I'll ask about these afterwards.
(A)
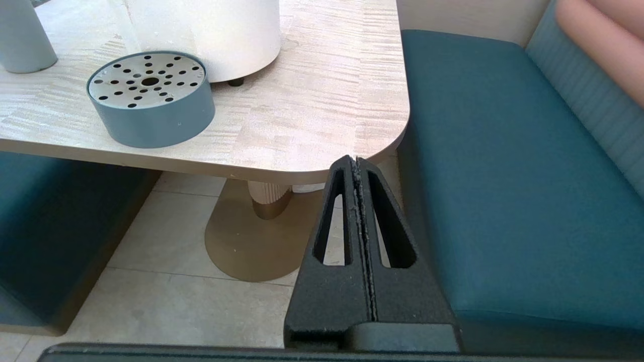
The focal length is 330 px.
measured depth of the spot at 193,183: 1272 millimetres
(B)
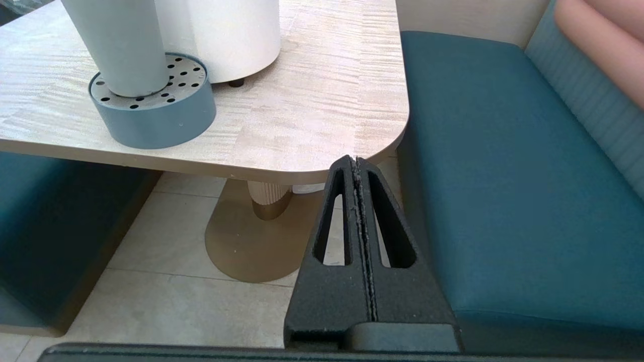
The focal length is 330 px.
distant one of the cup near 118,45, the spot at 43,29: the spot at 43,29
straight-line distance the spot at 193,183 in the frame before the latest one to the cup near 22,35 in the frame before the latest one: 892 millimetres
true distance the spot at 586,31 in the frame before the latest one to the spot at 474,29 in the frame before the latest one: 502 millimetres
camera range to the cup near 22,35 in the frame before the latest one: 411 millimetres
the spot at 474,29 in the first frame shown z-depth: 1496 millimetres
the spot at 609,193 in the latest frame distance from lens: 763 millimetres
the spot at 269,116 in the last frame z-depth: 390 millimetres
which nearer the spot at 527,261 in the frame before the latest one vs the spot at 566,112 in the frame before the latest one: the spot at 527,261 in the frame before the latest one
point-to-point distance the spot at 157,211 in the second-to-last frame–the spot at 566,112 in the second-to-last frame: 1414 millimetres
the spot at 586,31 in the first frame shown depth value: 1078 millimetres
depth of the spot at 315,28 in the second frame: 588 millimetres
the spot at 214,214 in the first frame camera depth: 1175 millimetres
